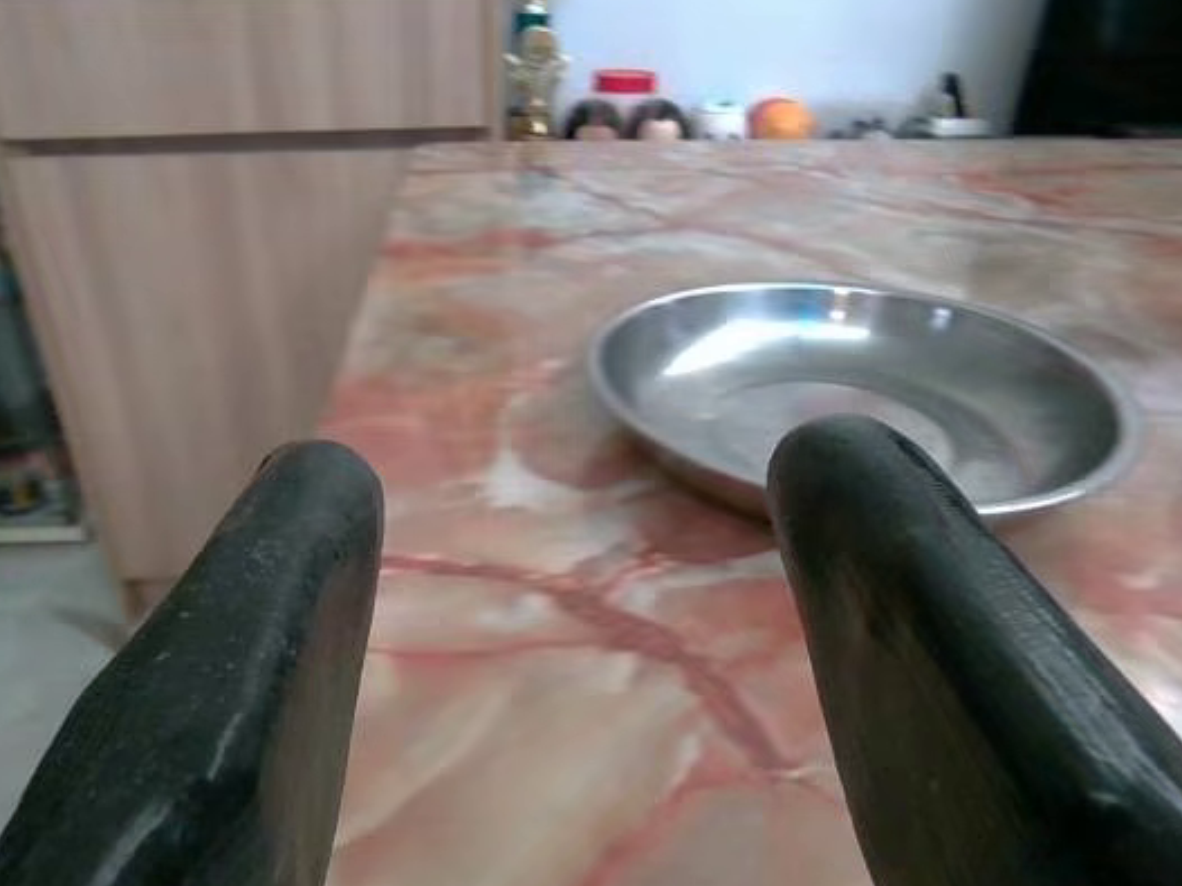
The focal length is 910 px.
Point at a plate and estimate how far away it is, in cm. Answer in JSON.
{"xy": [864, 386], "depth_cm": 38.7}
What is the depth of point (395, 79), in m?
0.987
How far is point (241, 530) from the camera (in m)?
0.081
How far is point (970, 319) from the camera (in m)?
0.382
